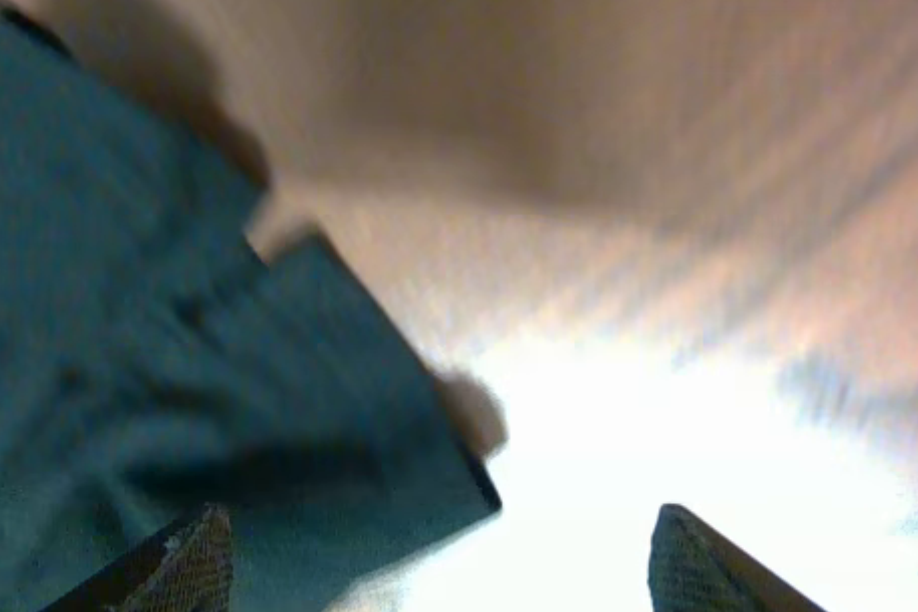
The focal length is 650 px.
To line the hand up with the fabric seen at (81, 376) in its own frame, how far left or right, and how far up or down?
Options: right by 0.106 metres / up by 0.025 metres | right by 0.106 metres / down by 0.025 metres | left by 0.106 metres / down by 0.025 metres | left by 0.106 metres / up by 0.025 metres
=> left by 0.106 metres / down by 0.025 metres
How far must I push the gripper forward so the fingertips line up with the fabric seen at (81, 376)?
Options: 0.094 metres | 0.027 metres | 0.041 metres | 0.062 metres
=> 0.094 metres
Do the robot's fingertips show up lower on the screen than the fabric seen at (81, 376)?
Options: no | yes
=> yes
